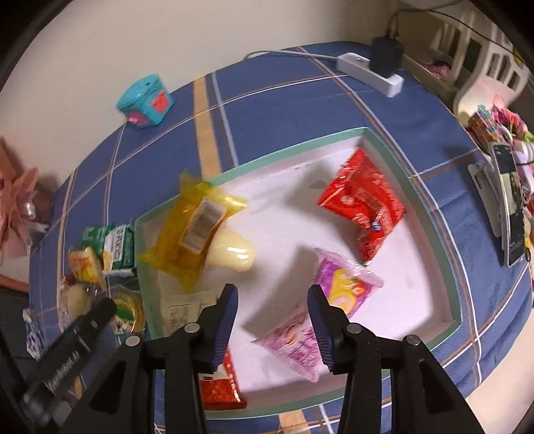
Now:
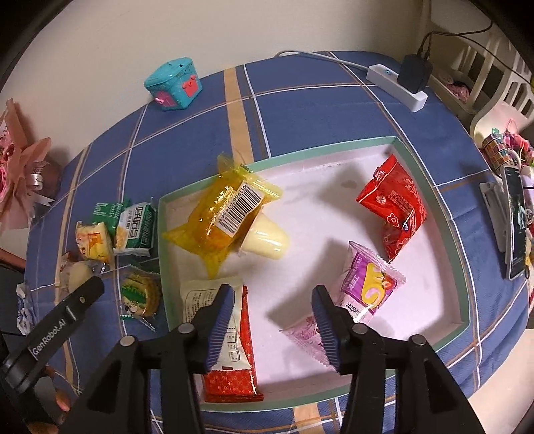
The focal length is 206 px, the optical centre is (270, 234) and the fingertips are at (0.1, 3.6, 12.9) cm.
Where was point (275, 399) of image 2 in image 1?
[259, 406]
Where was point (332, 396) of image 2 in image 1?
[317, 402]
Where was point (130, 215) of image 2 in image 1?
[113, 238]
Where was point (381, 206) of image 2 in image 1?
[346, 206]
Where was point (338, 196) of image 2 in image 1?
[307, 199]
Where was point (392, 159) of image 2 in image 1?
[360, 153]
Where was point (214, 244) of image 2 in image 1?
[183, 262]
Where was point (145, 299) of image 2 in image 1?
[133, 316]
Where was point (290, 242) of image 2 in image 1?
[257, 252]
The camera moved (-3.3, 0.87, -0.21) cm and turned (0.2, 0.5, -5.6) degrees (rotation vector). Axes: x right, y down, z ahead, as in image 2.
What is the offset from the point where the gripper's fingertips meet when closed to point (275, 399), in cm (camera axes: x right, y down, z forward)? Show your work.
Match in image 1: (259, 406)
Lens distortion: too large to triangulate
Depth by eye ≈ 14.0 cm
Right of the camera ≈ 0.5 cm
Down from the camera ≈ 14.7 cm
Offset = (right, down, depth) − fingertips = (0.5, 14.7, 14.0) − (0.1, 3.6, 12.9) = (0.4, 11.1, 1.1) cm
If I closed now, would that point be between the fingertips? no
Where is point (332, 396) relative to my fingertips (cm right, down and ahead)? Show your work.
Match in image 1: (317, 402)
Lens distortion: too large to triangulate
Depth by eye ≈ 12.4 cm
Right of the camera ≈ 5.1 cm
Down from the camera ≈ 13.2 cm
Offset = (right, down, depth) − fingertips = (5.1, 13.2, 12.4) − (0.1, 3.6, 12.9) = (5.0, 9.6, -0.5) cm
If I closed now, would that point be between the fingertips? no
